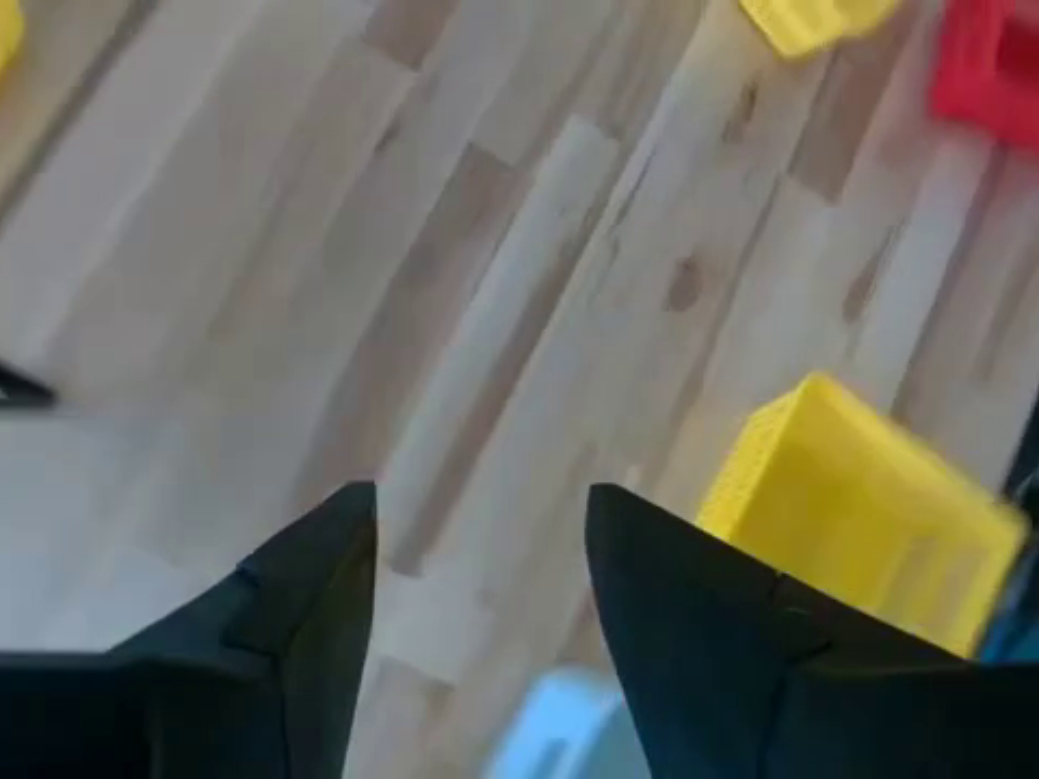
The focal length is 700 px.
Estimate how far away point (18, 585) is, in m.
0.336
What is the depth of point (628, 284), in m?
0.412
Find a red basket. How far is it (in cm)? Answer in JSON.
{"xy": [1020, 87], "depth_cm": 41.1}
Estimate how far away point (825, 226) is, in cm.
44.2
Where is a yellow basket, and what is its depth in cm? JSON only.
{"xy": [838, 498], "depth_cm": 42.2}
